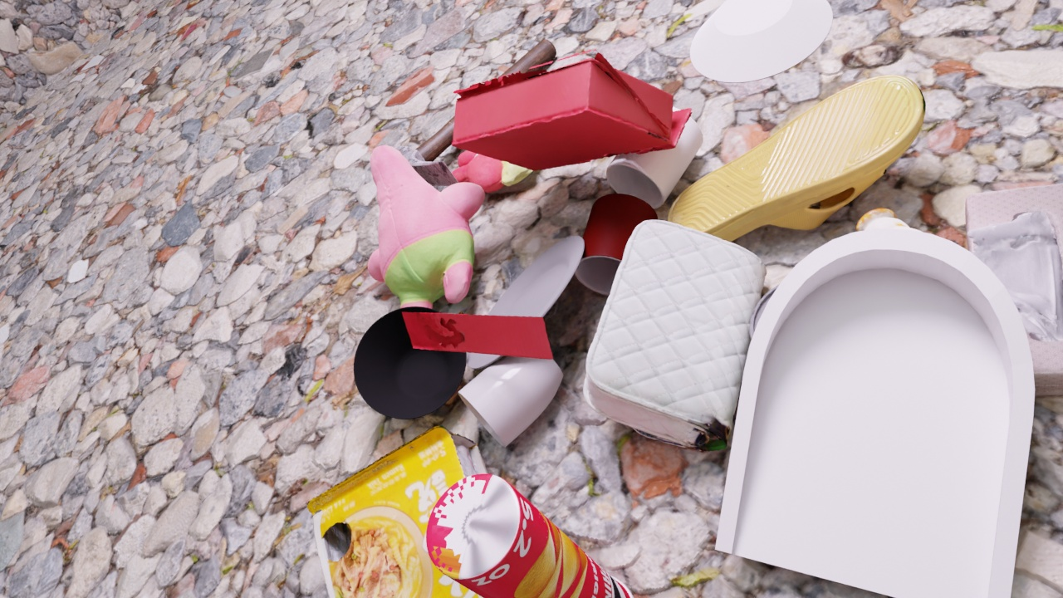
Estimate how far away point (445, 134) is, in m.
1.026
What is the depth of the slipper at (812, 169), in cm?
75.2
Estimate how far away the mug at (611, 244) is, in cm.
80.1
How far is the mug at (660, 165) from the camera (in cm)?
87.1
